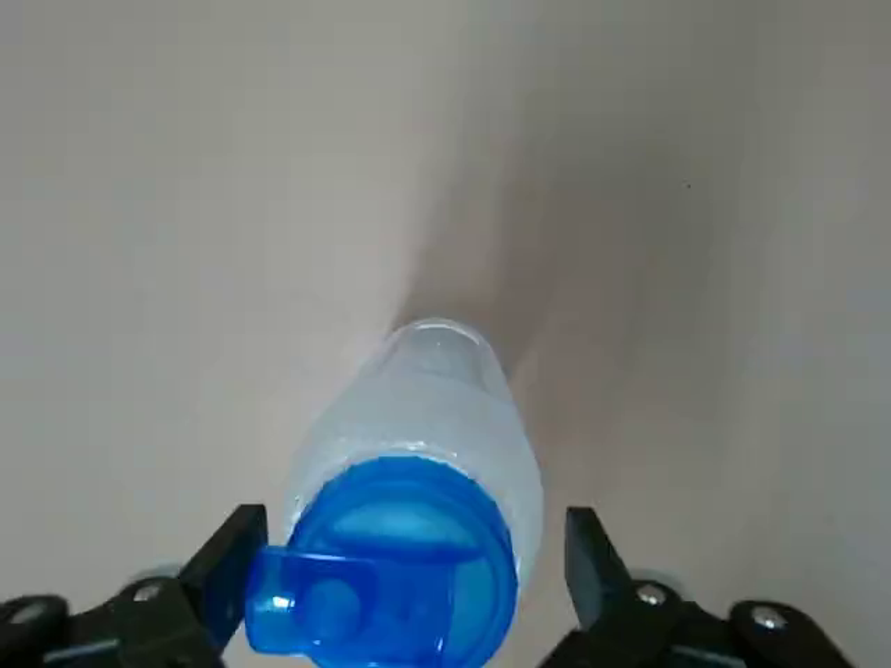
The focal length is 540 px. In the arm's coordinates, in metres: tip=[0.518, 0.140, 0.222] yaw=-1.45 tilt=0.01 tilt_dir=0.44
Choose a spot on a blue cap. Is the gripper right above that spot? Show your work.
Blue cap: at (394, 574)
Going straight down, the gripper lands at: (419, 516)
Offset right in the image: about -0.004 m
Offset up in the image: about -0.002 m
Image right, in the arm's axes = (cos(yaw), sin(yaw)) = (cos(-1.45), sin(-1.45)) = (0.121, -0.993)
Image up, in the arm's axes = (-sin(yaw), cos(yaw)) = (0.993, 0.121)
Move = offset right * image right + offset up * image up = -0.004 * (0.121, -0.993) + (-0.002) * (0.993, 0.121) = (-0.002, 0.004) m
Target = tip + move = (0.518, 0.140) + (-0.002, 0.004) = (0.516, 0.144) m
Length of the move = sqrt((-0.002)^2 + 0.004^2) = 0.004 m
Lined up (within 0.02 m)? 0.004 < 0.02, so yes
